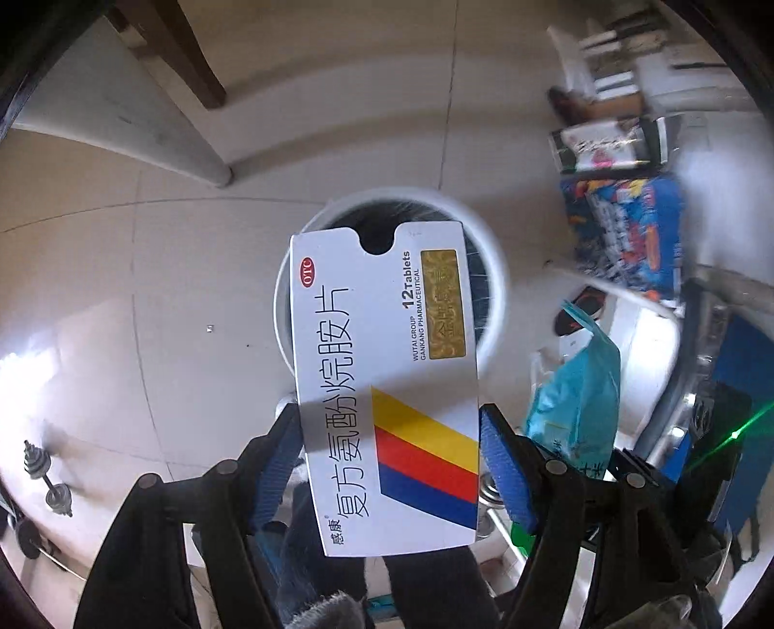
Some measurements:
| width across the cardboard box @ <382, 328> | 7.0 centimetres |
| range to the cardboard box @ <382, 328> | 11.3 centimetres |
